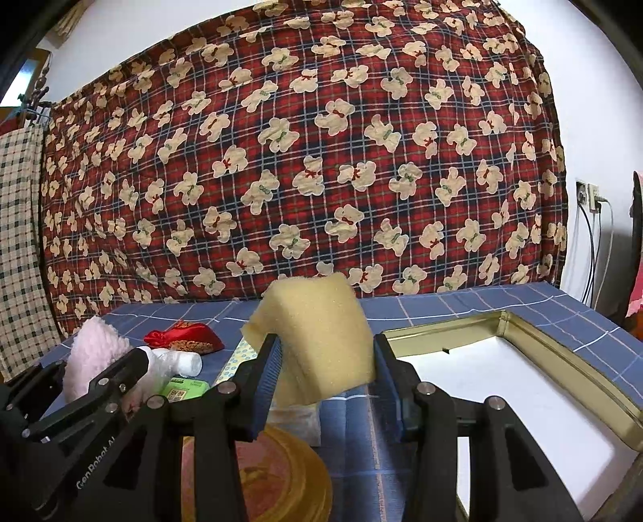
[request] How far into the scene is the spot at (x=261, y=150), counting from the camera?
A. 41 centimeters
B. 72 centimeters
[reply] A
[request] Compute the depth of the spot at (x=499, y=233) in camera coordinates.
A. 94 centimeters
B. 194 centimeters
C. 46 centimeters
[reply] C
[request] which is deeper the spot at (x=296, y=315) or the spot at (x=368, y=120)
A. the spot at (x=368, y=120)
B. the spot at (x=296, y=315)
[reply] A
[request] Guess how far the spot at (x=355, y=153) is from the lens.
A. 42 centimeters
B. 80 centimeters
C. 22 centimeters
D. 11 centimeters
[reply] A
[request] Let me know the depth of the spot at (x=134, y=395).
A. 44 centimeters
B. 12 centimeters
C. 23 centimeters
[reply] B
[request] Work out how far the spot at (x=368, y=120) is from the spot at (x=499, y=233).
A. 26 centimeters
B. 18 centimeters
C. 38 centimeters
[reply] C
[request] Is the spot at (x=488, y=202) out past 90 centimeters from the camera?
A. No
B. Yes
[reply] A
